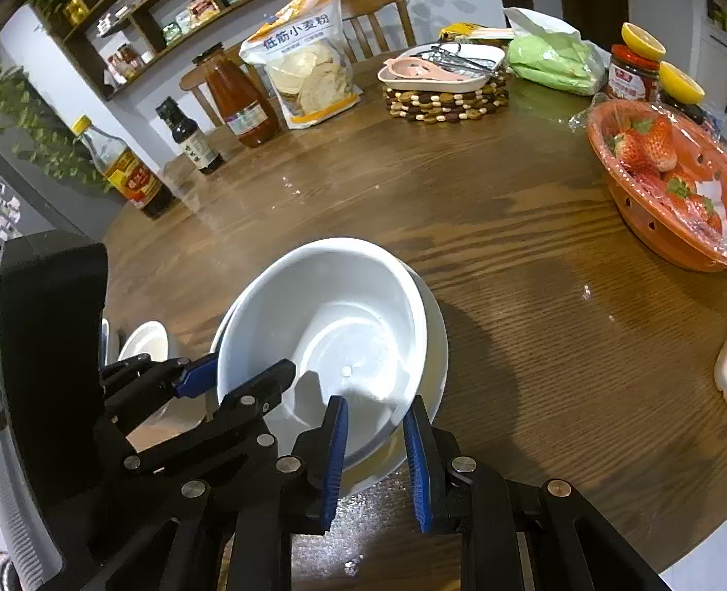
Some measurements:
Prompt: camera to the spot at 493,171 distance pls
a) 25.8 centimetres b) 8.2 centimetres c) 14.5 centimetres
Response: a)

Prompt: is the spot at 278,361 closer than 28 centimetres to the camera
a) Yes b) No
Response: a)

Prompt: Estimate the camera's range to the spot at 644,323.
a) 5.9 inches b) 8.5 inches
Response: a)

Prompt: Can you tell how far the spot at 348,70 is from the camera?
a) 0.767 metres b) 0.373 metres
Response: b)

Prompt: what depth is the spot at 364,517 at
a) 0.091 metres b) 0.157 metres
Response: b)

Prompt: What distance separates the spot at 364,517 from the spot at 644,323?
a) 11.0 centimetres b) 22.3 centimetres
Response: b)

